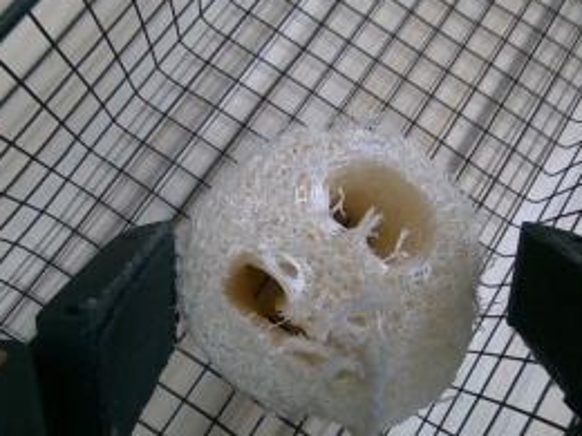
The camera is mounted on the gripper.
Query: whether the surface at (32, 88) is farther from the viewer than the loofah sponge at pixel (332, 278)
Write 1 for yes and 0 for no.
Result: 1
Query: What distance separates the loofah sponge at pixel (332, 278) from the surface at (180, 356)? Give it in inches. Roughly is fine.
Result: Approximately 4 in.
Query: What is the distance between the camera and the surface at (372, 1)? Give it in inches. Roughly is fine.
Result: 8 in, roughly.
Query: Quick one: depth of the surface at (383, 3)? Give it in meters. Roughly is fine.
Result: The surface at (383, 3) sits about 0.20 m away.
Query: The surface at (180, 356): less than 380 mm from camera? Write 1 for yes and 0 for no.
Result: 1
